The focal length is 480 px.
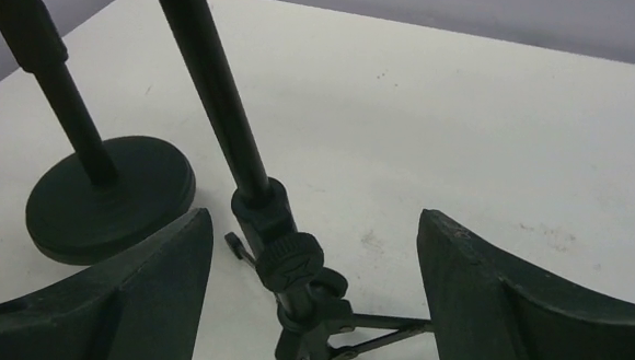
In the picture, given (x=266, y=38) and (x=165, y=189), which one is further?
(x=266, y=38)

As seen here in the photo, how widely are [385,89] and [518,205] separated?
0.532ft

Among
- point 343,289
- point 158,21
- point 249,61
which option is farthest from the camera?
point 158,21

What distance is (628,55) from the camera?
0.409m

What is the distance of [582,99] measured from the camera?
1.260 feet

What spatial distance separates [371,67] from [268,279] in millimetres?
335

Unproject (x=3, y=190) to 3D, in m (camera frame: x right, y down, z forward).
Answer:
(-0.277, 0.009, 0.421)

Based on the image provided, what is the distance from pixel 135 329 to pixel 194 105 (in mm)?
392

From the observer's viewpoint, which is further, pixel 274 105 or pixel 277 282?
pixel 274 105

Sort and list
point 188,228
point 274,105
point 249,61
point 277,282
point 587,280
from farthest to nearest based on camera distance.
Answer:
1. point 249,61
2. point 274,105
3. point 587,280
4. point 277,282
5. point 188,228

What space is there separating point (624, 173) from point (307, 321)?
26.1cm

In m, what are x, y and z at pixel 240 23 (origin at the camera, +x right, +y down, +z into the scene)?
(-0.089, -0.182, 0.545)

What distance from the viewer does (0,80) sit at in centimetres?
59.3

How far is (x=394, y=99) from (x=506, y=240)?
165 mm

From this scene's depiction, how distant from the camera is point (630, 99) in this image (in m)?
0.376

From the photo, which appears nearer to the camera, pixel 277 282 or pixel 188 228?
pixel 188 228

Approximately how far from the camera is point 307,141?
40.1 cm

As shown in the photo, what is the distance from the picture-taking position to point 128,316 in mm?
86

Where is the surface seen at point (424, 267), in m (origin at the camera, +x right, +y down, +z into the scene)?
(0.032, 0.026, 0.144)

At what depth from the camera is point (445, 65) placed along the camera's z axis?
0.440 m

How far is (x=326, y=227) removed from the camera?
34.2cm

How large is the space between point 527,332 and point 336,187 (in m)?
0.292

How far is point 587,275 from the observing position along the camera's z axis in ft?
0.946
